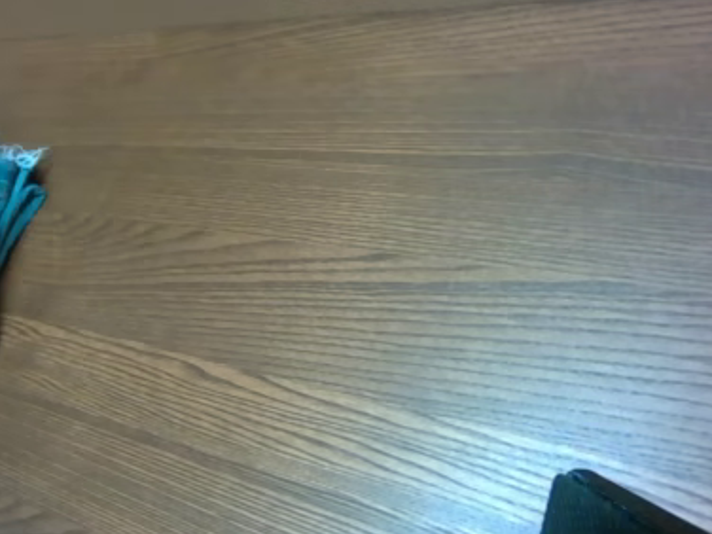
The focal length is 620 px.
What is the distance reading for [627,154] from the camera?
495 millimetres

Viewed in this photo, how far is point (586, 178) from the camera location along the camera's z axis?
0.496 m

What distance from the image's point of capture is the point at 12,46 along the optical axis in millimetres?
792

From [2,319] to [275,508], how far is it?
36.7 cm

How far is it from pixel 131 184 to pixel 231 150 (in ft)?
0.388

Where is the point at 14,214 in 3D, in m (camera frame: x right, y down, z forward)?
(-0.376, -0.058, 0.627)

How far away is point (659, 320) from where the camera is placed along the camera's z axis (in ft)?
1.451

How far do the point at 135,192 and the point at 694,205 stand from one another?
48.8cm

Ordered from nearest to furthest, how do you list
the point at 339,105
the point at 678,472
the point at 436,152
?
the point at 678,472, the point at 436,152, the point at 339,105

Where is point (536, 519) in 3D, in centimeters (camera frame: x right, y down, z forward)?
(11.3, 16.2, 41.1)

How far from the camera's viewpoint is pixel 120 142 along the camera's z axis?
2.145 feet

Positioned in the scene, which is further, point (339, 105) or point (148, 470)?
point (339, 105)

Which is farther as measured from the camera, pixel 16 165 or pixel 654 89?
pixel 16 165

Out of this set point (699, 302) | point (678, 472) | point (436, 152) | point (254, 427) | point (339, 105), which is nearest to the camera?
point (678, 472)

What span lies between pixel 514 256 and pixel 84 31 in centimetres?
61.3

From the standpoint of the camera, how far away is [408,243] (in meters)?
0.513

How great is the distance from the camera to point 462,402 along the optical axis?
0.452 m

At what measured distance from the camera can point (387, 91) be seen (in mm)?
579

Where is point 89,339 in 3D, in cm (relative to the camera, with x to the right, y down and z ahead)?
(-25.5, 7.0, 55.8)

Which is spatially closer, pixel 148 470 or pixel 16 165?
pixel 148 470

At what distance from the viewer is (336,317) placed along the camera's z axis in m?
0.503

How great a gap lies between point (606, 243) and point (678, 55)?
0.551 feet

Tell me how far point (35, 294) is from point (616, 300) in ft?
1.747
